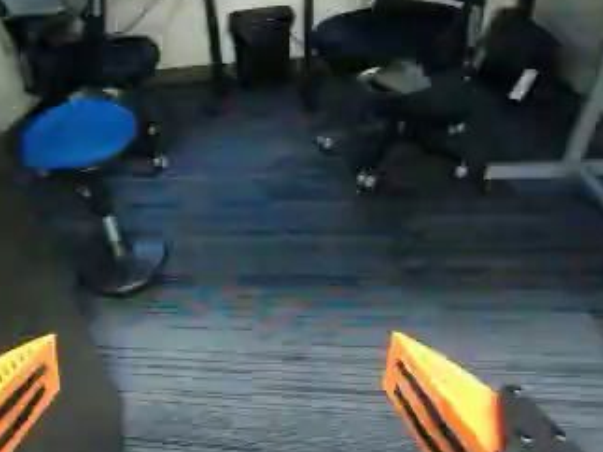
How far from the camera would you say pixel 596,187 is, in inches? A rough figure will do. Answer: 67
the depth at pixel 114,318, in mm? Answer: 1323
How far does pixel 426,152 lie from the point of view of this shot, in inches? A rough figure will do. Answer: 81
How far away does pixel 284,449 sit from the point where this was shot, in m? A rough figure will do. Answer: 1.04
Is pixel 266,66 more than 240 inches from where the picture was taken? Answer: No
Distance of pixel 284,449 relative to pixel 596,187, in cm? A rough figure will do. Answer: 135
